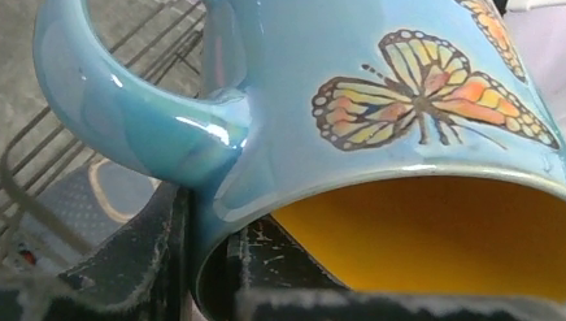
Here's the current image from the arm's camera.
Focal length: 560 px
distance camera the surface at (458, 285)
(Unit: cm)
Around 15.0 cm
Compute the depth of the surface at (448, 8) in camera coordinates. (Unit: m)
Around 0.123 m
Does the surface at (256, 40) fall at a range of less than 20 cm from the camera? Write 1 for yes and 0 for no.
1
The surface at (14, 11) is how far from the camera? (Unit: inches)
Around 19.0 in
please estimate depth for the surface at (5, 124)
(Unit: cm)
Around 41.4 cm
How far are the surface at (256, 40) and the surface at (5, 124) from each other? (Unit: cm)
Around 35.5 cm
